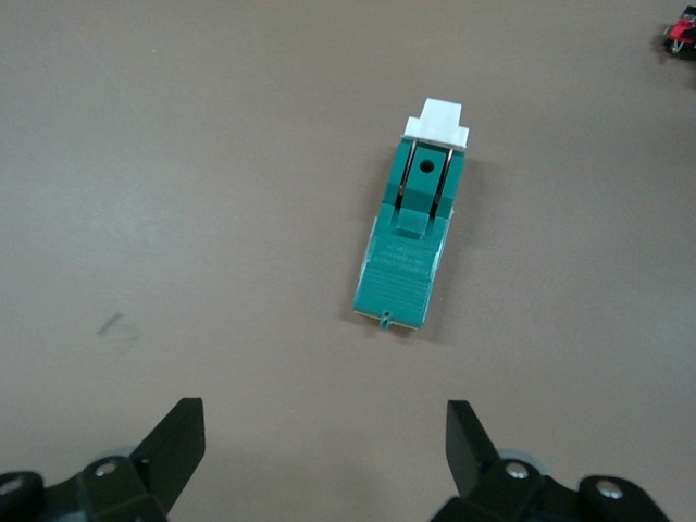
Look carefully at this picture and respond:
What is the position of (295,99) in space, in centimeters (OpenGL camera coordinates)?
(-4.3, 12.7, -32.1)

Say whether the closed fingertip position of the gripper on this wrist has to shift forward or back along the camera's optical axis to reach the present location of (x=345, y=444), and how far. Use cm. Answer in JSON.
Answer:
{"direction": "forward", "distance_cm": 9.6}

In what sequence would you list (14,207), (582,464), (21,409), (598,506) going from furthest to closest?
(14,207), (21,409), (582,464), (598,506)

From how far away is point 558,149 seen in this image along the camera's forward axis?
0.987ft

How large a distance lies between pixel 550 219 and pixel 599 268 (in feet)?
0.148

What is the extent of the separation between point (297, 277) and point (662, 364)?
0.787 feet

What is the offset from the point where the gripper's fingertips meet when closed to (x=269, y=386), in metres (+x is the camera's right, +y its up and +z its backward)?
(-0.043, -0.016, -0.107)

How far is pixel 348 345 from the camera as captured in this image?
275 millimetres

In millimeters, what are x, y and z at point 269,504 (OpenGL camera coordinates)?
(-50, -145, -254)

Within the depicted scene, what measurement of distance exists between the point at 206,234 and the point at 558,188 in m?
0.250

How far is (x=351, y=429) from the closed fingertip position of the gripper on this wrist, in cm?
10.6

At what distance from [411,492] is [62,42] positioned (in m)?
0.432

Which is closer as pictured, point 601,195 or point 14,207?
point 601,195

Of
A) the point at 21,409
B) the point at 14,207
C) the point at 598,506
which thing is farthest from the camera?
the point at 14,207

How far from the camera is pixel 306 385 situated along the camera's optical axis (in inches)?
10.63

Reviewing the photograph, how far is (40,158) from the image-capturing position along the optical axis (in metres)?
0.320

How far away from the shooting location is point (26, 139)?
325 mm

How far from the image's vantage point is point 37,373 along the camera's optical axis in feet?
0.921

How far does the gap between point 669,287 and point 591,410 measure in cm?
9.7

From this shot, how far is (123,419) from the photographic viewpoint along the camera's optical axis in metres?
0.271

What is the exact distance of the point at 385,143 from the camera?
0.309 metres

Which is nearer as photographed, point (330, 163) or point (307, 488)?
point (307, 488)

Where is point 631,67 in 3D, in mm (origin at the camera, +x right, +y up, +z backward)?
(210, 148, -314)

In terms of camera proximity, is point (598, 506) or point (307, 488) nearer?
point (598, 506)

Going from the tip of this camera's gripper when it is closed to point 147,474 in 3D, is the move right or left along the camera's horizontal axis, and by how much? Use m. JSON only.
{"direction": "left", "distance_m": 0.045}

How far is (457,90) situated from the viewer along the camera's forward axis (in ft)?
1.039

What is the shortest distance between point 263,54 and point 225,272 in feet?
0.583
